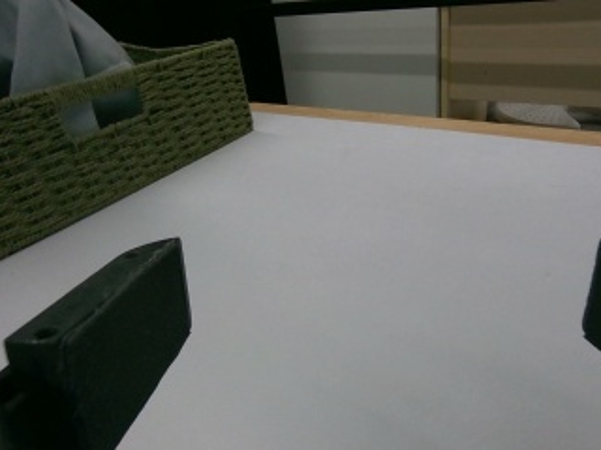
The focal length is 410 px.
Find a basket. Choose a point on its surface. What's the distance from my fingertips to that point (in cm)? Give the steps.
Where the fingertips would meet: at (380, 248), depth ≈ 11.2 cm
Basket: at (38, 177), depth ≈ 36.2 cm
Ahead = object depth − fingertip depth = 36.2 − 11.2 = 25.0 cm
Right of the fingertips ≈ -28.6 cm
Down from the fingertips ≈ -4.9 cm
Straight-line distance = √(ahead² + right² + down²) = √(25.0² + (-28.6)² + (-4.9)²) = 38.3 cm
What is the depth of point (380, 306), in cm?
25.4
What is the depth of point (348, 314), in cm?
25.2
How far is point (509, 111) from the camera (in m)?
1.88
